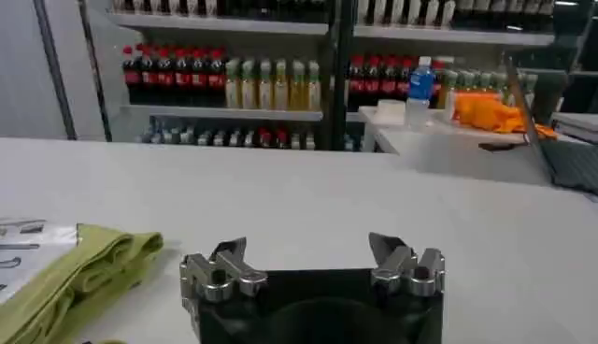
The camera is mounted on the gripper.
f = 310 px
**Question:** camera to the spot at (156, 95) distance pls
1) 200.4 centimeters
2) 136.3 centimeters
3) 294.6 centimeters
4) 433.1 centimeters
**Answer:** 2) 136.3 centimeters

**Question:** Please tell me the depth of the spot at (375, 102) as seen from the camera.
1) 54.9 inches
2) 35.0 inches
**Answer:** 1) 54.9 inches

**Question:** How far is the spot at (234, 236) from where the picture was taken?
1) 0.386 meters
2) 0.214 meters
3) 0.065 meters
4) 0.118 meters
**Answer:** 1) 0.386 meters

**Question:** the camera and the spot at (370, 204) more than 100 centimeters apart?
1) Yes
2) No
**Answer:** 2) No

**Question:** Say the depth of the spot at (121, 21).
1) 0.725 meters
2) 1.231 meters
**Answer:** 2) 1.231 meters

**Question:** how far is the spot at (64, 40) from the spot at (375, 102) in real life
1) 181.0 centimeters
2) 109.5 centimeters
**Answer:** 1) 181.0 centimeters

